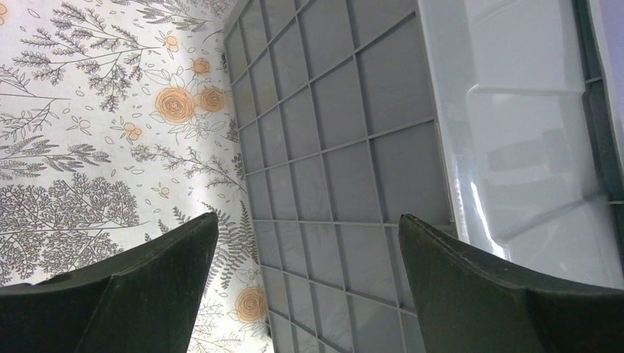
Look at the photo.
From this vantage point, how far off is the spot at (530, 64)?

7.1 inches.

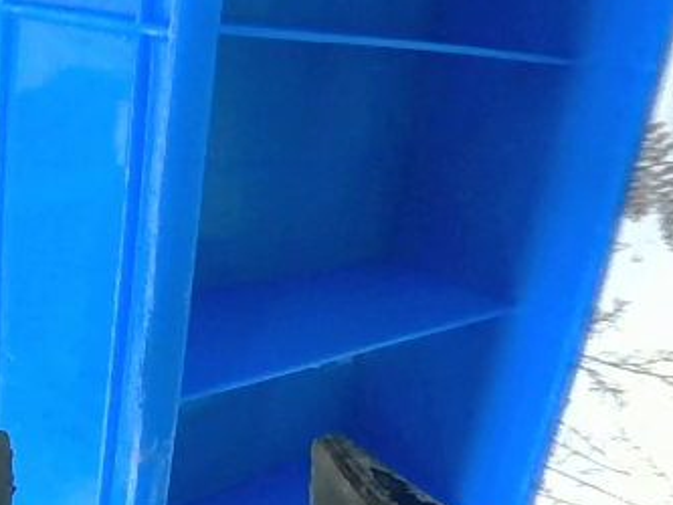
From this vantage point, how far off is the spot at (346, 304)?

11.4 inches.

